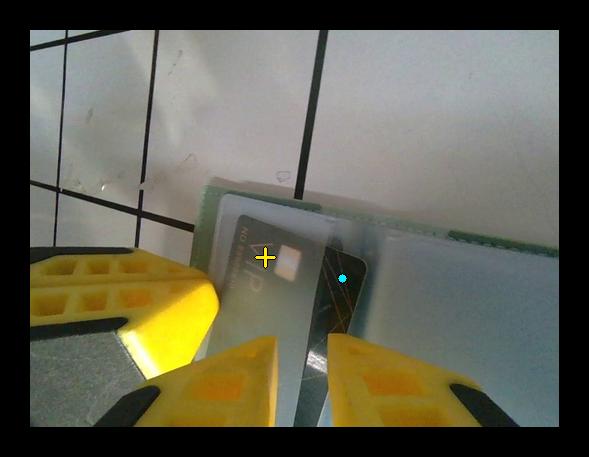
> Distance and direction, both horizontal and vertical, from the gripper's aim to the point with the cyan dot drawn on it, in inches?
right: 0.5 in, then up: 0.5 in
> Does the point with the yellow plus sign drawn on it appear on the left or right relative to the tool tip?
left
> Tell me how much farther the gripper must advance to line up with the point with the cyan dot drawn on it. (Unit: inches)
0.7 in
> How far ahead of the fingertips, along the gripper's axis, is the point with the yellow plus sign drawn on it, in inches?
1.3 in
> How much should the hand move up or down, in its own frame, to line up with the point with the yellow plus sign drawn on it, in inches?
up: 0.4 in
